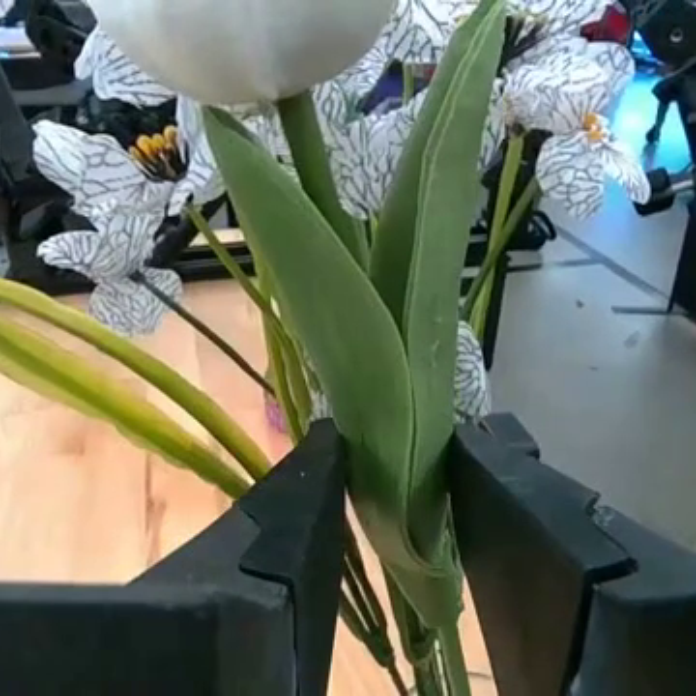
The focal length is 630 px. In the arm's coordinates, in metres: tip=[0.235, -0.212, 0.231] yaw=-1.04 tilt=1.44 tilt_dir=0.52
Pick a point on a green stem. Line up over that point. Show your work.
Green stem: at (300, 124)
Where the gripper would land: (395, 465)
Offset right in the picture ≈ -0.018 m
Offset up in the picture ≈ 0.006 m
Picture right, in the arm's axes = (cos(yaw), sin(yaw)) = (cos(-1.04), sin(-1.04)) = (0.506, -0.862)
Picture up, in the arm's axes = (-sin(yaw), cos(yaw)) = (0.862, 0.506)
Move = offset right × picture right + offset up × picture up = -0.018 × (0.506, -0.862) + 0.006 × (0.862, 0.506) = (-0.004, 0.019) m
Goal = tip + move = (0.235, -0.212) + (-0.004, 0.019) = (0.231, -0.193) m
Distance to move = √((-0.004)² + 0.019²) = 0.019 m
Lined up before the move (within 0.02 m)? 0.019 < 0.02, so yes
